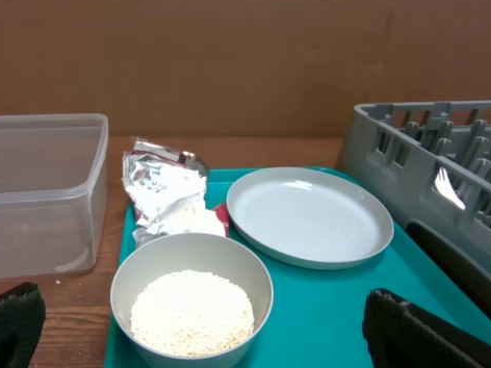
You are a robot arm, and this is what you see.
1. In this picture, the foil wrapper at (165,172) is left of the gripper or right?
Left
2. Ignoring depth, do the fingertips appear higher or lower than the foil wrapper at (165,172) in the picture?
Lower
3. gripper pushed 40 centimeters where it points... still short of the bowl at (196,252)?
No
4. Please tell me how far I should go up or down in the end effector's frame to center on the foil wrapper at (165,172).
8.9 centimeters down
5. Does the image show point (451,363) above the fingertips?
No
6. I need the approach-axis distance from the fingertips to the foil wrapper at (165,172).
Roughly 28.4 centimeters
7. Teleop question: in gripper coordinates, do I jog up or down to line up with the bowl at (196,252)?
Down
